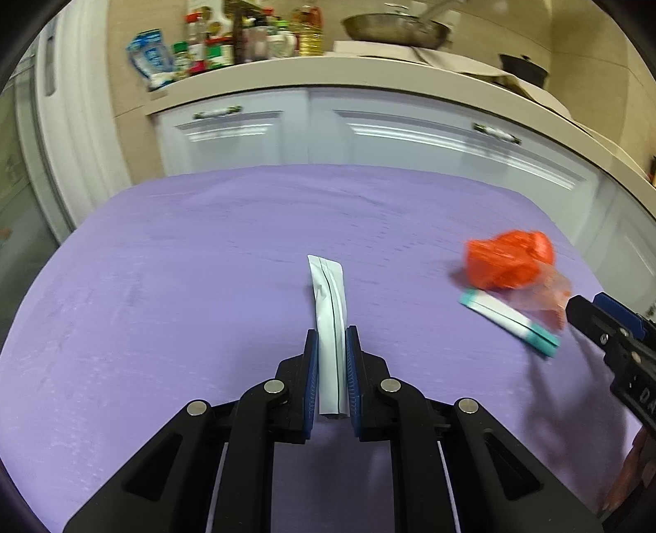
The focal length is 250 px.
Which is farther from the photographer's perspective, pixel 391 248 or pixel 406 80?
pixel 406 80

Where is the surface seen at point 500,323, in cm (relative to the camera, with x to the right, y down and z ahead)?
(12.4, 4.0, 14.7)

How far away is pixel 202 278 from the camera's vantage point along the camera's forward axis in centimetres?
18.1

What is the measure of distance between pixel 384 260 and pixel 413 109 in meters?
0.38

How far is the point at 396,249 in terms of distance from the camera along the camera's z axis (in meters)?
0.21

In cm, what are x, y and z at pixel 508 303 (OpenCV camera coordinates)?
(13.7, 2.7, 15.6)

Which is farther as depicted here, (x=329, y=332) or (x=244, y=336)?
(x=244, y=336)

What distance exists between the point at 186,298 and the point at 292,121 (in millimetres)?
435

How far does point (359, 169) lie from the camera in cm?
33.2

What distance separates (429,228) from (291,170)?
203 mm

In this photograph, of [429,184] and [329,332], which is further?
[429,184]

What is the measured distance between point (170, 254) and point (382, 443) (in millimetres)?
225

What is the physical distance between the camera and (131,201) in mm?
296

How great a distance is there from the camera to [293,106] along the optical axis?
0.43m

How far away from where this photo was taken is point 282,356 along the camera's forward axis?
13.8cm

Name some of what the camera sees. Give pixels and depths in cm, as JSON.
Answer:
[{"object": "purple desk", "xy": [184, 287], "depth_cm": 17.5}, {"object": "white sachet", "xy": [330, 311], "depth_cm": 12.8}]

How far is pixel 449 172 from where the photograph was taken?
0.48 meters

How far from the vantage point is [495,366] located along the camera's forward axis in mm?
127
